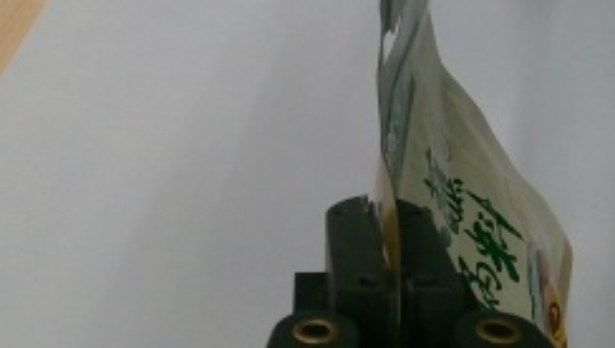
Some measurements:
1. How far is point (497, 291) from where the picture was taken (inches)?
6.0 inches, roughly.
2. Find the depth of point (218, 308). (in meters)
I'd say 0.269 meters.
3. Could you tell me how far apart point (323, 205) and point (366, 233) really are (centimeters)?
Just about 17.9 centimeters.
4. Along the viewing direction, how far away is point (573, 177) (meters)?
Its depth is about 0.253 meters.
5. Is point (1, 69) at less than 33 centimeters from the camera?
No.
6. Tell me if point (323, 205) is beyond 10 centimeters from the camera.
Yes.
